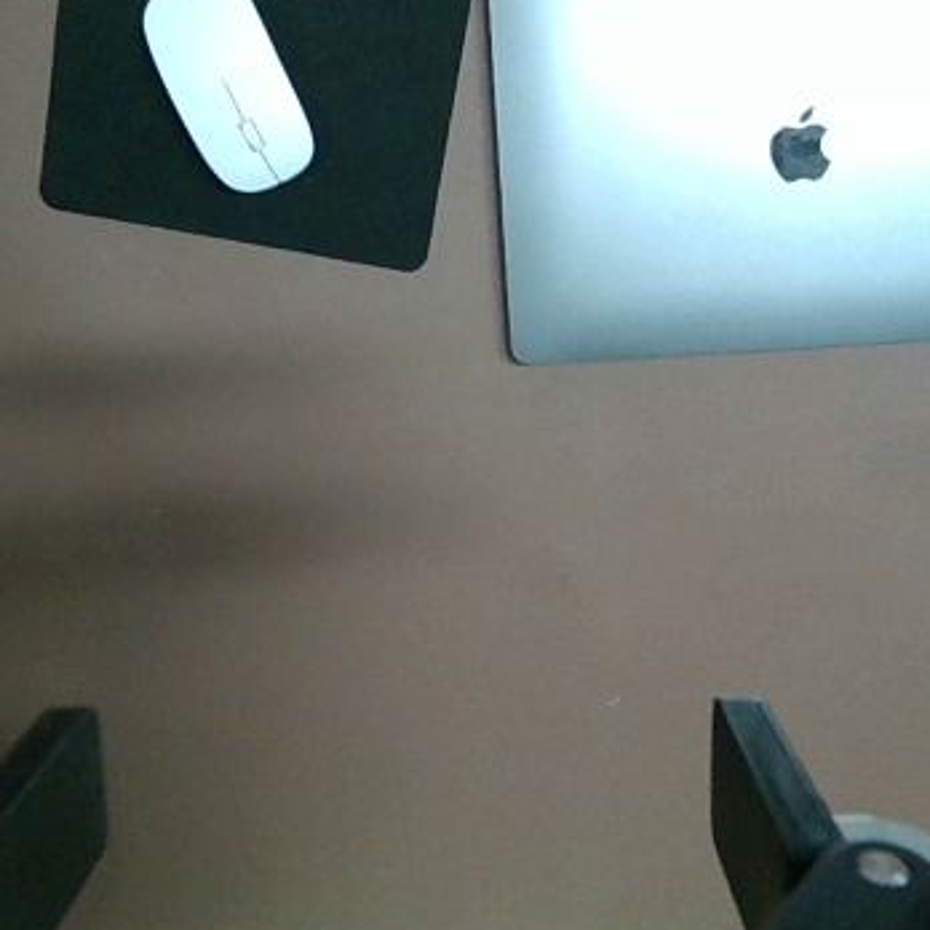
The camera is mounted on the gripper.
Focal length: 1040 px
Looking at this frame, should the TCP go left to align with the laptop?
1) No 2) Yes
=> 1) No
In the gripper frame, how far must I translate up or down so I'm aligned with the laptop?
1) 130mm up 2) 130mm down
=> 1) 130mm up
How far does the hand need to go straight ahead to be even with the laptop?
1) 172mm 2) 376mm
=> 2) 376mm
